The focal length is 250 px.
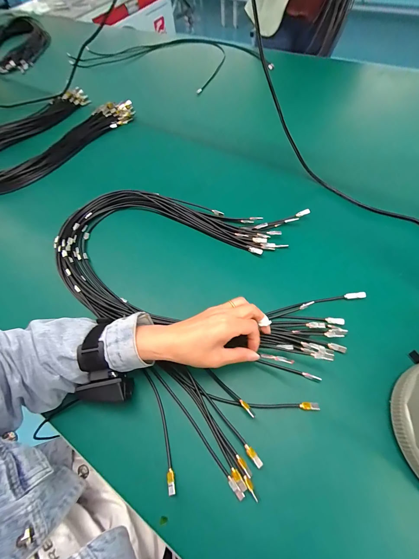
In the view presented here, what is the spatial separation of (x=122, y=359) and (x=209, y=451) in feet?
0.516

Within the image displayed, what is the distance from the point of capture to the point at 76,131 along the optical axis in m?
0.668

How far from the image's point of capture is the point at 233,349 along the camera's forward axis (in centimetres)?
30.4

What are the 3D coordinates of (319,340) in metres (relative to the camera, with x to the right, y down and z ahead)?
(0.158, 0.088, 0.352)

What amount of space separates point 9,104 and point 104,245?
764 millimetres

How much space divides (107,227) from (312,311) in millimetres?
419

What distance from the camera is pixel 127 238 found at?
0.511 metres

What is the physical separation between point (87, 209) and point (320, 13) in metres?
1.168

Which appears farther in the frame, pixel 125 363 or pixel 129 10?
pixel 129 10

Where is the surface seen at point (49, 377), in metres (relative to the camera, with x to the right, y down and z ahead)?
(-0.192, 0.117, 0.294)

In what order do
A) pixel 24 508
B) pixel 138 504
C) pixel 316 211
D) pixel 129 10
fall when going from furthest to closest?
pixel 129 10, pixel 316 211, pixel 138 504, pixel 24 508

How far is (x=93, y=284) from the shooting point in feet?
1.416

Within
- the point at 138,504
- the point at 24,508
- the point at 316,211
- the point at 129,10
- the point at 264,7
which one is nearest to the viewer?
the point at 24,508

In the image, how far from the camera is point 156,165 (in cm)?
95.3

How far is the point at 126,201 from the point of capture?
52.0 centimetres

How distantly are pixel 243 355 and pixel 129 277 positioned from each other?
1.105 ft

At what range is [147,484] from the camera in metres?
0.296

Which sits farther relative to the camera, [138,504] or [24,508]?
[138,504]

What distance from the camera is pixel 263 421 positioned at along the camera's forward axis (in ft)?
1.036

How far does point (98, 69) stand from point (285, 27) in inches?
31.59

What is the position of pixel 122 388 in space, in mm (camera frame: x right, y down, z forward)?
(-107, 134, 304)

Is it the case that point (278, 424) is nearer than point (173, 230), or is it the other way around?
point (278, 424)

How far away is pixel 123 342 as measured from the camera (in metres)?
0.295
